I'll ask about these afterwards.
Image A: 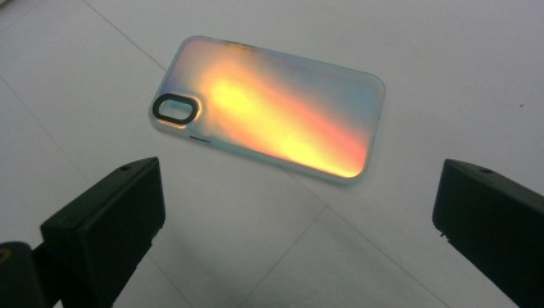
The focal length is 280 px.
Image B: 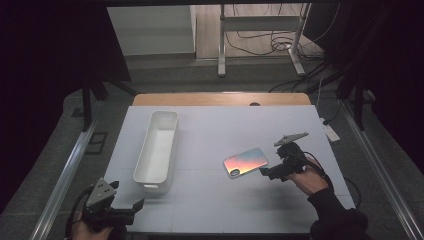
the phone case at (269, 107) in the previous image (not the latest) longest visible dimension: 6 in
